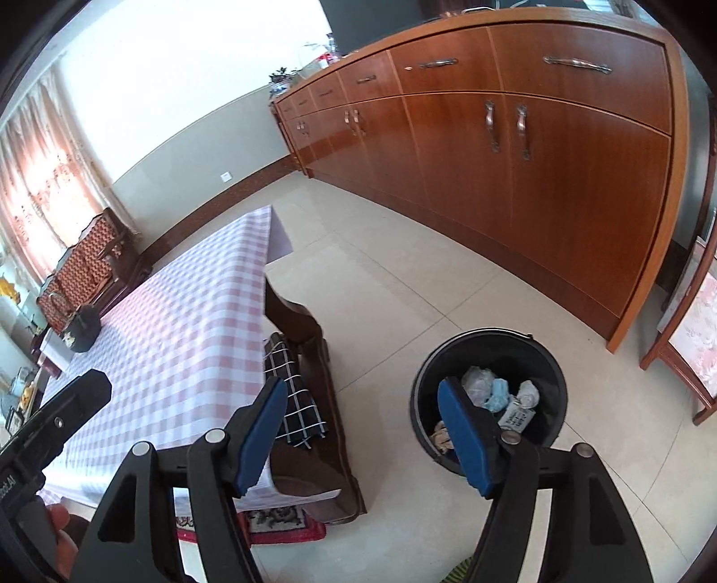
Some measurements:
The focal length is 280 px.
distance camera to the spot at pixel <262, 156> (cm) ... 225.6
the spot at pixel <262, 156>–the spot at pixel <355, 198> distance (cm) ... 145.6
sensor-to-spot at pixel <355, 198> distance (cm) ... 151.1
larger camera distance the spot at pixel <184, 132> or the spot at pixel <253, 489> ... spot at pixel <184, 132>
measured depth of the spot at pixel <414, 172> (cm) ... 90.6
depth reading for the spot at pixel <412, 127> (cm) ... 74.1
